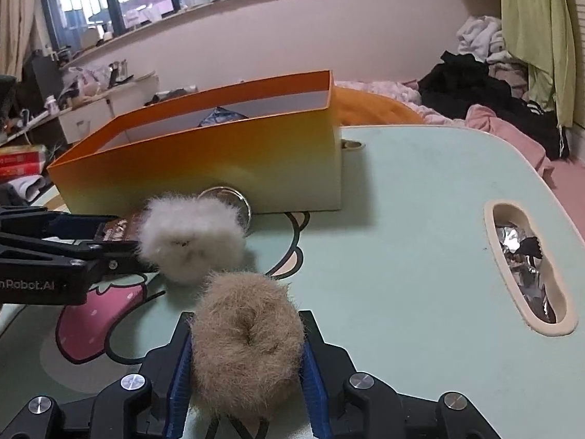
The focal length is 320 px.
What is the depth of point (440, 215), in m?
0.167
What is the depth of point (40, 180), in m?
1.433
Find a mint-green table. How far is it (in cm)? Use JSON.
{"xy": [443, 218], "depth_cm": 16.4}
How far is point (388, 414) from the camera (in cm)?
6.1
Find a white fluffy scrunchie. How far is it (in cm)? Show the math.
Pixel: (191, 236)
Endpoints: (138, 240), (245, 242)
Span in the image = √((245 - 138)² + (242 - 240)²) = 107 px
Actual span ≈ 5.6 cm
Distance from the camera = focal length × actual span / span in the image = 320 × 5.6 / 107 = 16.7 cm
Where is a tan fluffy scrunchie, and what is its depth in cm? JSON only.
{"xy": [245, 353], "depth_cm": 9.2}
